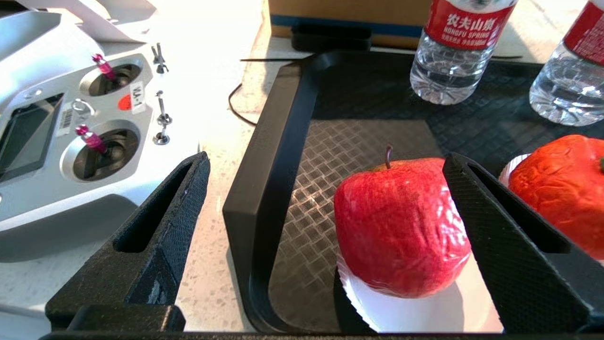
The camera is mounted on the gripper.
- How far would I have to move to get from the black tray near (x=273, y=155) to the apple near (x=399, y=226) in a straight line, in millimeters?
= 120
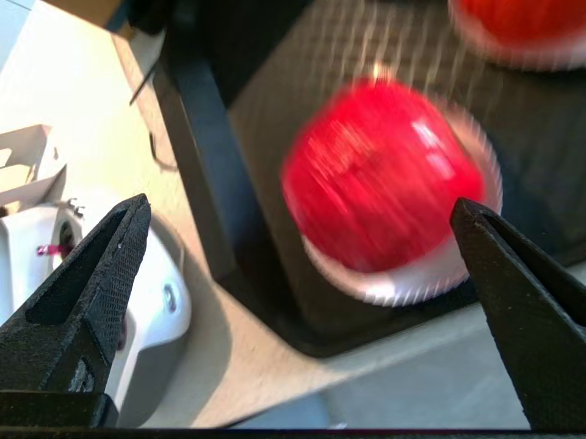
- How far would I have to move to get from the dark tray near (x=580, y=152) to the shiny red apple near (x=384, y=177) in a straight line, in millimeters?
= 91
